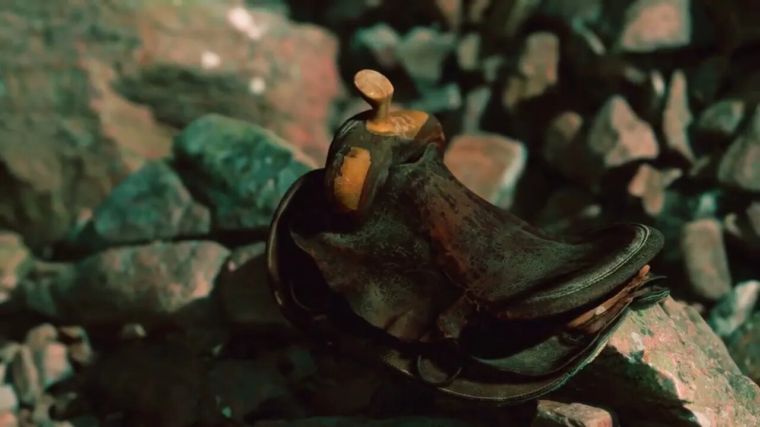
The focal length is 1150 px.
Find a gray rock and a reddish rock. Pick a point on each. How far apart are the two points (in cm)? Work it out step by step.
Gray rock: at (145, 212), depth ≈ 209.2 cm
Reddish rock: at (678, 117), depth ≈ 218.9 cm
Offset in the image plane ≈ 101.3 cm
Depth offset = 218.9 − 209.2 = 9.7 cm
Total distance = √(offset in the image plane² + depth offset²) = √(101.3² + 9.7²) = 101.8 cm
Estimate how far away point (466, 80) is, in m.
2.51
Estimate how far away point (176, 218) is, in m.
2.08
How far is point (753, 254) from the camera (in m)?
2.05
